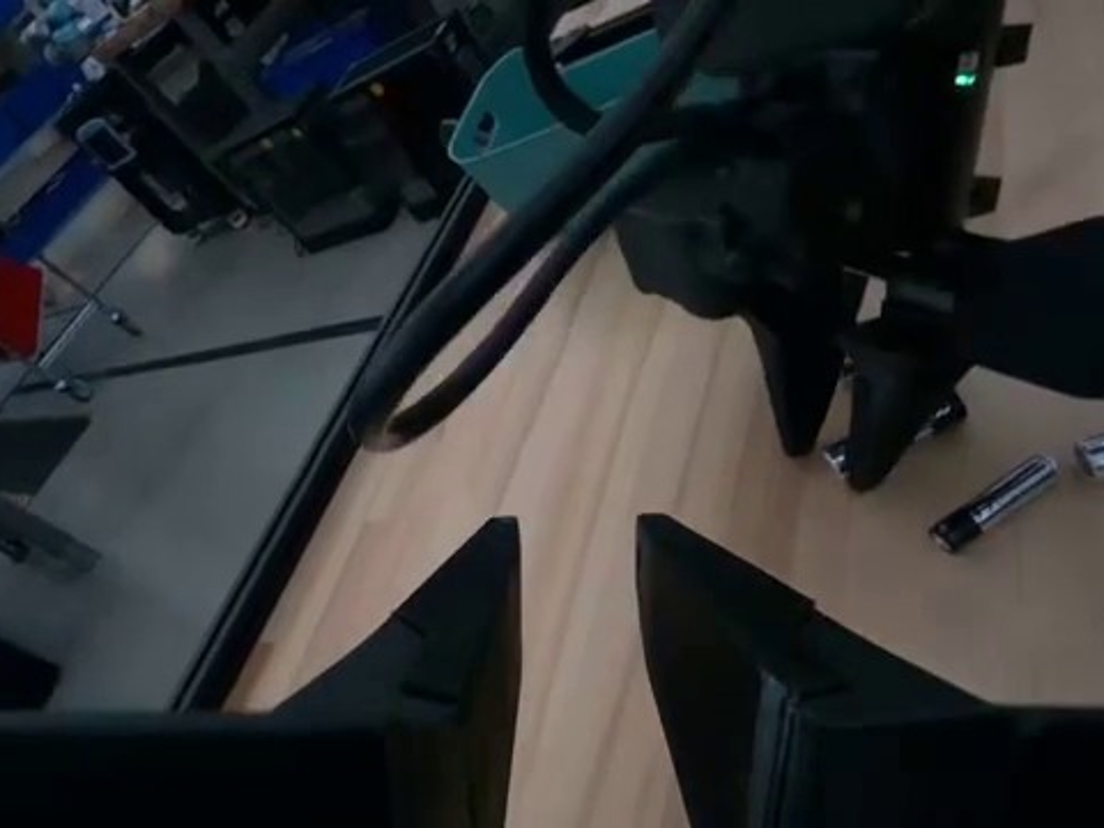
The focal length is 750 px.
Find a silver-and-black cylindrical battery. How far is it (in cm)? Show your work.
Position in the image: (1029, 479)
Edge pixels: (936, 544), (1054, 463)
Apparent size = √((1054 − 936)² + (544 − 463)²) = 143 px
Actual size ≈ 4.5 cm
Distance from the camera = focal length × actual size ÷ apparent size = 750 × 4.5 ÷ 143 = 23.6 cm
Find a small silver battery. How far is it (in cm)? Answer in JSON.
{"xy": [946, 417], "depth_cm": 26.7}
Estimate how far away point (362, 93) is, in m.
2.34
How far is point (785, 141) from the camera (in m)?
0.19
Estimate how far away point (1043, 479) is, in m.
0.23
